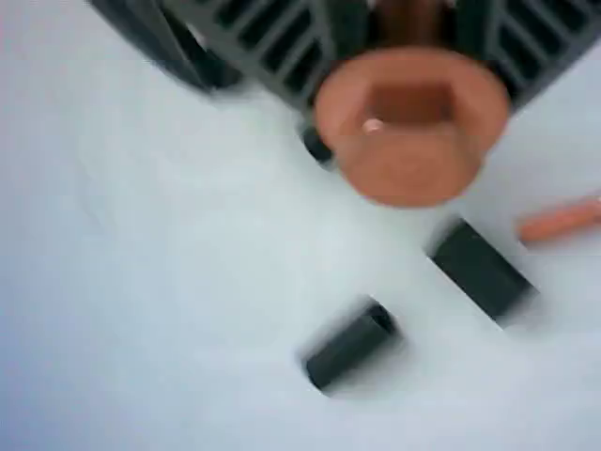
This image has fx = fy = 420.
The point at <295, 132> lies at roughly 34 cm from the camera.
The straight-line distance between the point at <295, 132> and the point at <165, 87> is 10 cm.
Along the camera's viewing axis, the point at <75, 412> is 28 cm out.
